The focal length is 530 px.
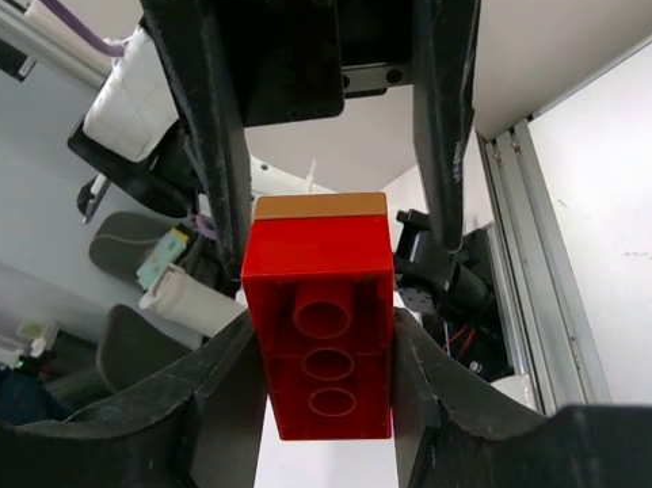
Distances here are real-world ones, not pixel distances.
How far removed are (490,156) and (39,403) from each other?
7.222ft

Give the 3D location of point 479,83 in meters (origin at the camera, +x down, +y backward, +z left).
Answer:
(-0.223, -0.730, -0.213)

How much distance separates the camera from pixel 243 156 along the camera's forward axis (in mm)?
167

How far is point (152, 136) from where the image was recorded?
0.445 metres

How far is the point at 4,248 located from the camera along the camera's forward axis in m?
2.613

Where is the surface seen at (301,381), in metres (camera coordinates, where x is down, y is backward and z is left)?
(0.034, -0.131, 0.006)

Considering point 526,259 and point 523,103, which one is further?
point 523,103

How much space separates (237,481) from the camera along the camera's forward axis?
0.104 m

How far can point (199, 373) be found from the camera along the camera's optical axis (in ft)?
0.313

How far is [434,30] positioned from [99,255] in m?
2.971

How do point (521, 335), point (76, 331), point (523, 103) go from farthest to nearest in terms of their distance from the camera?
point (76, 331), point (523, 103), point (521, 335)

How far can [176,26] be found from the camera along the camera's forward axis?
0.465 ft

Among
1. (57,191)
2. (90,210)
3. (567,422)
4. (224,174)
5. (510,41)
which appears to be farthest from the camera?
(57,191)

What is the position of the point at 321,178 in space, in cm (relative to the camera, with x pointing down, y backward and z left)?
(-10.9, -88.4, 0.6)

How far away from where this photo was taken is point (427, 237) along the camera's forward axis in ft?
1.726

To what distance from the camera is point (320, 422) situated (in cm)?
13.9

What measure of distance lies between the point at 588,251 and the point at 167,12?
1.647 feet

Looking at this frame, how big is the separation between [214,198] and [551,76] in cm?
69.1

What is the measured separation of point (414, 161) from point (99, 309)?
245.9 cm

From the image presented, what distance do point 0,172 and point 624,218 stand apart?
2.794m

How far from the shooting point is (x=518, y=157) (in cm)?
68.6

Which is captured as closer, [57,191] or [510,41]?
[510,41]

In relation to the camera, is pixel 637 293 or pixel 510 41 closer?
pixel 637 293
